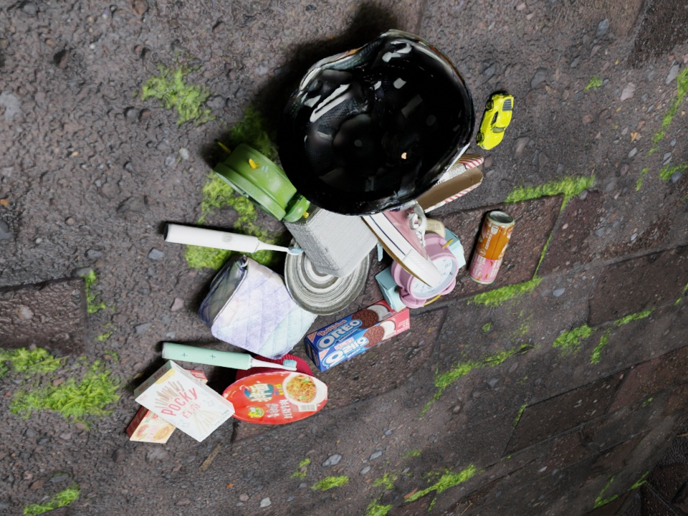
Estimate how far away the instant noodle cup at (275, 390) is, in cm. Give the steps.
Edges: (222, 395), (328, 387)
Real size ≈ 19.2 cm
Size in pixels = sqrt((328 - 222)^2 + (395 - 387)^2) = 106 px
Focal length ≈ 660 px
Depth = focal length * real size / size in pixels = 660 * 19.2 / 106 = 119.5 cm
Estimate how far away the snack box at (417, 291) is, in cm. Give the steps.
Edges: (387, 302), (460, 244)
Real size ≈ 18.0 cm
Size in pixels = sqrt((460 - 387)^2 + (302 - 244)^2) = 93 px
Depth = focal length * real size / size in pixels = 660 * 18.0 / 93 = 127.7 cm
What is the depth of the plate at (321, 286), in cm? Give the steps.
Edges: (283, 276), (367, 276)
Real size ≈ 14.2 cm
Size in pixels = 367 - 283 = 84 px
Depth = focal length * real size / size in pixels = 660 * 14.2 / 84 = 111.6 cm
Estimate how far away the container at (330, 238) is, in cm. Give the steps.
Edges: (314, 207), (357, 266)
Real size ≈ 11.4 cm
Size in pixels = sqrt((357 - 314)^2 + (266 - 207)^2) = 73 px
Depth = focal length * real size / size in pixels = 660 * 11.4 / 73 = 103.1 cm
